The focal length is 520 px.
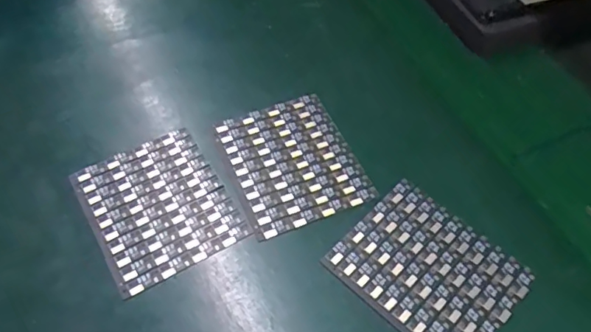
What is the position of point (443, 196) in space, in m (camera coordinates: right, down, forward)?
(0.098, 0.020, 0.347)

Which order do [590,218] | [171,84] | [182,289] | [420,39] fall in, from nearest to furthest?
[182,289], [590,218], [171,84], [420,39]

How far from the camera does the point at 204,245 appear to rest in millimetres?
321

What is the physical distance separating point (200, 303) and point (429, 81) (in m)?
0.25

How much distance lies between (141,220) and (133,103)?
0.328 feet

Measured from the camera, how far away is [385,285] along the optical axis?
0.31 meters

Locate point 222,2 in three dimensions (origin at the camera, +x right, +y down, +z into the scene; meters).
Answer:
(-0.064, -0.143, 0.461)

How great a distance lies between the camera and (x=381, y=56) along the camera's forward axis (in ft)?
1.40

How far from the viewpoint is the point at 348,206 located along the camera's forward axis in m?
0.34

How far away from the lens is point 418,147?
373 mm

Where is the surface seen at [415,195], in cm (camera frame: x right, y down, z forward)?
(7.9, 1.9, 34.4)

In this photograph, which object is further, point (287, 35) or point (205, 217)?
point (287, 35)

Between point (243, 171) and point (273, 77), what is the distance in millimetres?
89

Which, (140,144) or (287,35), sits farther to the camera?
(287,35)

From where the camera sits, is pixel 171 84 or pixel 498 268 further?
pixel 171 84

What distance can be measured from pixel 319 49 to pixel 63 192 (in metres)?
0.22

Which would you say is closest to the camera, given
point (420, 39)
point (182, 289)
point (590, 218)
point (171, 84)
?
point (182, 289)

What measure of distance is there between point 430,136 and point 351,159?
67 millimetres

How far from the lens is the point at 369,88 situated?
40.2cm

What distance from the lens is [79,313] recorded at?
293 mm

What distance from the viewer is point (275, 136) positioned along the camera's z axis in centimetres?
37.0

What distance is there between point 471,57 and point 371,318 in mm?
245

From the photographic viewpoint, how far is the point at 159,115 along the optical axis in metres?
0.38
